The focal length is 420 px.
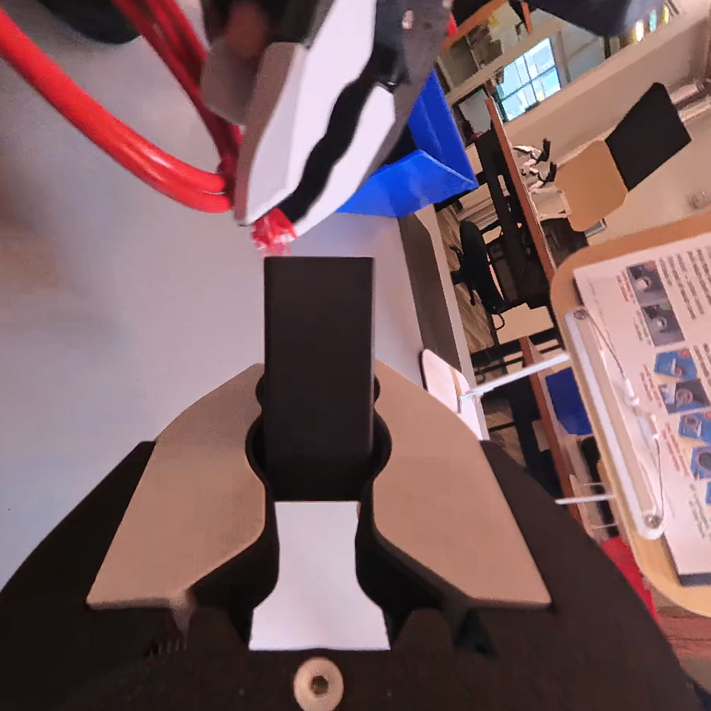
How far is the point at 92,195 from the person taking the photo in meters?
0.19

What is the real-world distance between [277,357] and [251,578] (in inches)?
1.68

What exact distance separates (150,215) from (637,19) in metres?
0.21

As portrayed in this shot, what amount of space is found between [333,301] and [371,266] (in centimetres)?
1.1

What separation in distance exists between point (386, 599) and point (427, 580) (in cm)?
1.2

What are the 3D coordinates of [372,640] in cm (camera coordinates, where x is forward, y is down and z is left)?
(24.4, 17.7, -0.9)

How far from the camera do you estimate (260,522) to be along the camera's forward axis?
0.231 ft

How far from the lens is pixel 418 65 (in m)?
0.20

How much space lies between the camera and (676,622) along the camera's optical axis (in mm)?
2024

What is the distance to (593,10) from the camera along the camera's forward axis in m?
0.17

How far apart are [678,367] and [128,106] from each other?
46.5cm

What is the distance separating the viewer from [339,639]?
221mm

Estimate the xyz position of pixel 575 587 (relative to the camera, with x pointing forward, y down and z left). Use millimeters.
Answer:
(65, 36, -33)

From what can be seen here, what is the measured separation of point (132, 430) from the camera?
161 mm

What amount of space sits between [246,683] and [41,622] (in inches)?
1.29

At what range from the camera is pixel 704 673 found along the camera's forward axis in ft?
6.20

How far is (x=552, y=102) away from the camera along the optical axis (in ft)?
15.70

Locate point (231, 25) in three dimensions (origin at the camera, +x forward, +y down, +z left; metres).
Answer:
(0.152, -0.114, 0.045)
